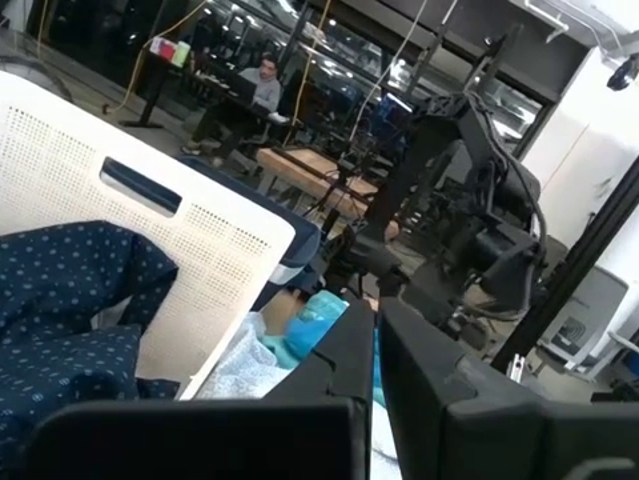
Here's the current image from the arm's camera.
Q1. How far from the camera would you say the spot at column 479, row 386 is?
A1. Roughly 6.1 centimetres from the viewpoint.

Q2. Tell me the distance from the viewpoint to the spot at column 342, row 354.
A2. I'd say 7.4 centimetres.

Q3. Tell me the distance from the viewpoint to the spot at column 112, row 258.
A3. Looks like 38.7 centimetres.

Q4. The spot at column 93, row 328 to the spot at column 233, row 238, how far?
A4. approx 14.7 centimetres

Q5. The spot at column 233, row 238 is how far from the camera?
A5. It's 38.5 centimetres away.

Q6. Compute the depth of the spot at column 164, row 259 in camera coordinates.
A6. About 38.8 centimetres.

